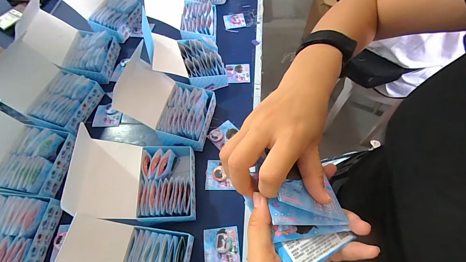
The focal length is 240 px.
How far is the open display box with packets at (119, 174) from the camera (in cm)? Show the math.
Endpoints: (65, 180), (194, 180)
Actual size ≈ 25.4 cm
Apparent size = 194 - 65 = 129 px
Distance = focal length * actual size / apparent size = 240 * 25.4 / 129 = 47.3 cm
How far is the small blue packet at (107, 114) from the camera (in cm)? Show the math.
Endpoints: (94, 116), (122, 116)
Actual size ≈ 7.3 cm
Apparent size = 122 - 94 = 28 px
Distance = focal length * actual size / apparent size = 240 * 7.3 / 28 = 62.6 cm
